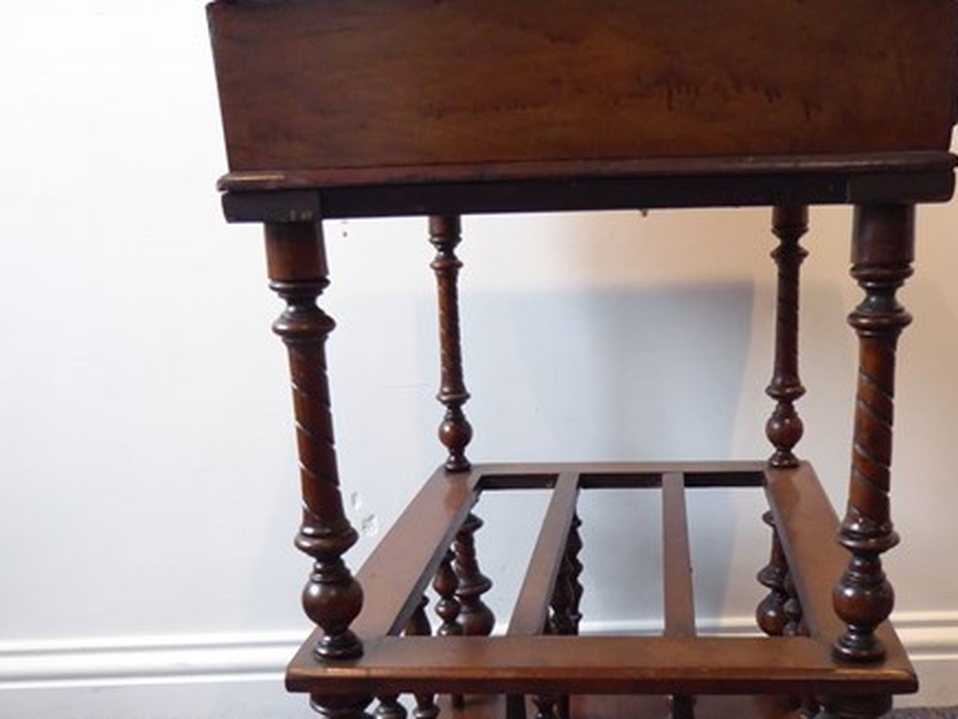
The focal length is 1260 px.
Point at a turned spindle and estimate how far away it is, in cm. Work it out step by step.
Pixel: (873, 426)
Endpoints: (860, 663), (886, 207)
Size in pixels = √((886 − 860)² + (663 − 207)²) = 457 px
Actual size ≈ 25.0 cm
Distance from the camera = focal length × actual size ÷ size in pixels = 1260 × 25.0 ÷ 457 = 68.9 cm
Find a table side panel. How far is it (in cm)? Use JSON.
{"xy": [590, 71], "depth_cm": 64.0}
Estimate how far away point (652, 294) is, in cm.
114.5
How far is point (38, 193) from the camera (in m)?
1.119
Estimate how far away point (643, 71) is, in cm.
63.8
